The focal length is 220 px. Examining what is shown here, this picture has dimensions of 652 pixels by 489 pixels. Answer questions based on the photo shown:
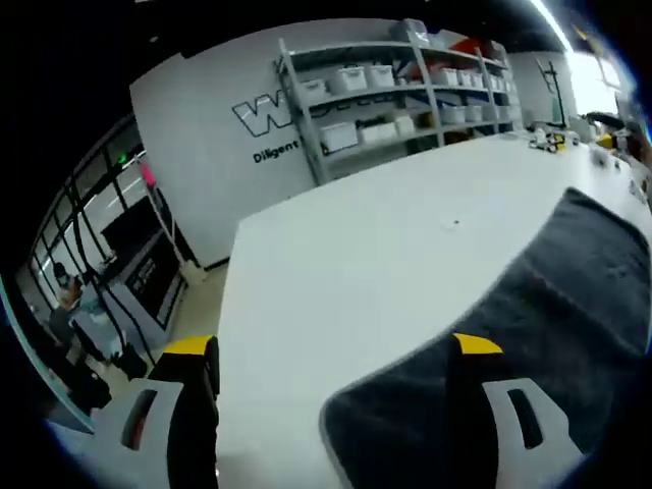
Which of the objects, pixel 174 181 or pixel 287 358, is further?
pixel 174 181

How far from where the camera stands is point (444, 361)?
0.567ft

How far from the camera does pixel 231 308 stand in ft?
1.172

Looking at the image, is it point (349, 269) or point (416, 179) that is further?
point (416, 179)

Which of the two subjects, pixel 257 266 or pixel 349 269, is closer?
pixel 349 269

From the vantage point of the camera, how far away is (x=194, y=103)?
1.627 meters

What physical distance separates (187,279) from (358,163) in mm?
2425

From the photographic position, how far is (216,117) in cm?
180.8

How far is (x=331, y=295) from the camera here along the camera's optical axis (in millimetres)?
319

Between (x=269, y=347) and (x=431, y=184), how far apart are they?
1.892 feet

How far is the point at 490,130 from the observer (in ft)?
8.879

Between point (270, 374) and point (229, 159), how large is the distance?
234.0 cm

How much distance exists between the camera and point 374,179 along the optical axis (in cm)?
74.1

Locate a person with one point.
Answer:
(66,306)

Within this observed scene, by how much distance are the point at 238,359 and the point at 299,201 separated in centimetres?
61.8

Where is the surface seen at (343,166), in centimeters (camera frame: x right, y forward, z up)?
(16.4, 248.3, 91.9)

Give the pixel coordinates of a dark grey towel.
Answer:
(530, 336)

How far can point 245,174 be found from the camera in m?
2.170

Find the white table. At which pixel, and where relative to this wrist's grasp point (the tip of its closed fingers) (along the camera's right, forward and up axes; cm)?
(346, 275), offset (3.0, 22.5, -0.2)

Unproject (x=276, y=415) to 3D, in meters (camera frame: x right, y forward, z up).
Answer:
(-0.058, 0.174, -0.185)
